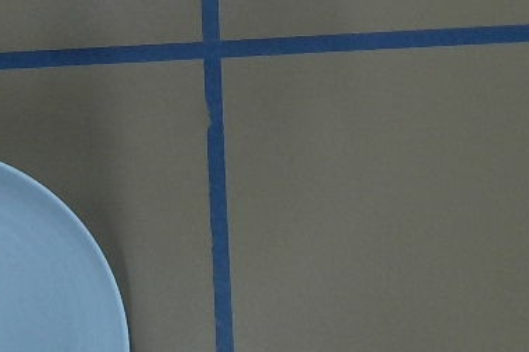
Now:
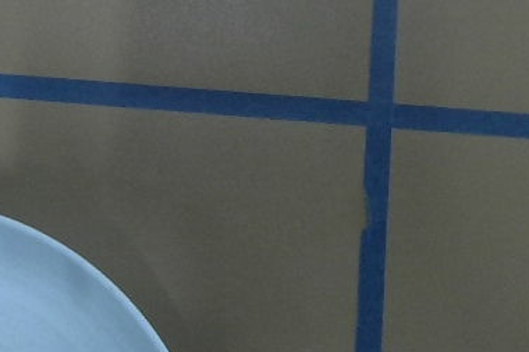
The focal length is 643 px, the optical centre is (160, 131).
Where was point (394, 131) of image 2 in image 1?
[222, 60]
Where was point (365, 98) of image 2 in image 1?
[200, 39]
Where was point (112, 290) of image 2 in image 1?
[41, 188]
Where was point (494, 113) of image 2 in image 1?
[288, 38]
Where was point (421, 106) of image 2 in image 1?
[238, 40]
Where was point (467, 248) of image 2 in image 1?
[277, 132]
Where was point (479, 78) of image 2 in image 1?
[276, 15]
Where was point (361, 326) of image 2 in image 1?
[212, 192]
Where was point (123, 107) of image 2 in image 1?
[37, 67]
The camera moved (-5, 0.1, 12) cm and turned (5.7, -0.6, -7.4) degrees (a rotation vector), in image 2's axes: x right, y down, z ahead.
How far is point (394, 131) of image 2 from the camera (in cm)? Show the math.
Match in image 1: (222, 60)
Lens distortion: small
With the camera's turn undone = (222, 60) rotated by (-5.7, 0.6, 7.4) degrees = (233, 133)
Parallax in x = 233 - 394 = -161 px
Pixels from centre = 233 - 160 = 73 px
Depth = (focal length * move right - pixels from centre * move ahead) / parallax = (643 * (-5) - 73 * 12) / (-161) = (-3215 - 876) / (-161) = -4091 / (-161) = 25.4 cm
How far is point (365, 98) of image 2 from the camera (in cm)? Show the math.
Match in image 1: (200, 39)
Lens distortion: small
With the camera's turn undone = (200, 39) rotated by (-5.7, 0.6, 7.4) degrees = (214, 110)
Parallax in x = 214 - 365 = -151 px
Pixels from centre = 214 - 160 = 54 px
Depth = (focal length * move right - pixels from centre * move ahead) / parallax = (643 * (-5) - 54 * 12) / (-151) = (-3215 - 648) / (-151) = -3863 / (-151) = 25.6 cm
